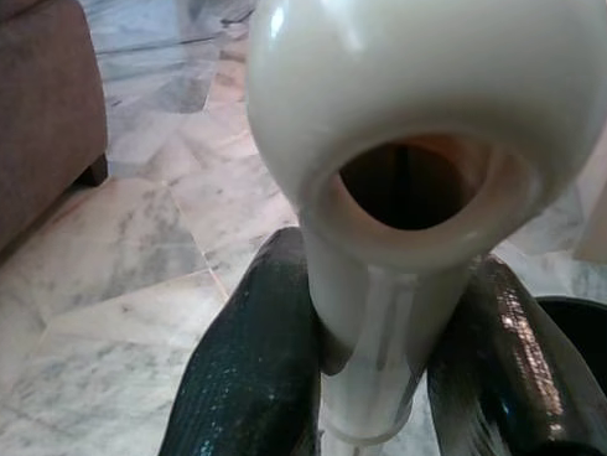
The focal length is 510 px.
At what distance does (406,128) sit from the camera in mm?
63

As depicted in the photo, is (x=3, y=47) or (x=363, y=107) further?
(x=3, y=47)

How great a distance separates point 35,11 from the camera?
0.967 m

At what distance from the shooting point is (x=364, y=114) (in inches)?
2.39

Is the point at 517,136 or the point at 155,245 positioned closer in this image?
the point at 517,136

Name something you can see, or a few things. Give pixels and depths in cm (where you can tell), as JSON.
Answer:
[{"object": "dark sofa", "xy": [6, 103], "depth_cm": 93.9}, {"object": "white broom handle", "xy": [409, 166]}]

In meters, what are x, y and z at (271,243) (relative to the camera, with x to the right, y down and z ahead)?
(-0.005, 0.003, 0.085)

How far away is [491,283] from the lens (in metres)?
0.072

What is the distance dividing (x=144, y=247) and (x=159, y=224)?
0.235ft

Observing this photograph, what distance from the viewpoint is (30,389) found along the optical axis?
0.890 m

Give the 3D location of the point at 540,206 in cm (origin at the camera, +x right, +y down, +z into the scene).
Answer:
(3.4, -0.3, 7.0)

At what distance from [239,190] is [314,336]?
118.7 centimetres

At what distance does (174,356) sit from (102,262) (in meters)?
0.309

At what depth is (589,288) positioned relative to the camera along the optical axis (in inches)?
37.26

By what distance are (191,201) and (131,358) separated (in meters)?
0.426

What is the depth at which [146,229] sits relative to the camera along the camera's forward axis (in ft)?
3.801

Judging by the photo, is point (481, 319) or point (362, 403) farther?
point (362, 403)

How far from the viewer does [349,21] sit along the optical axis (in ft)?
0.185
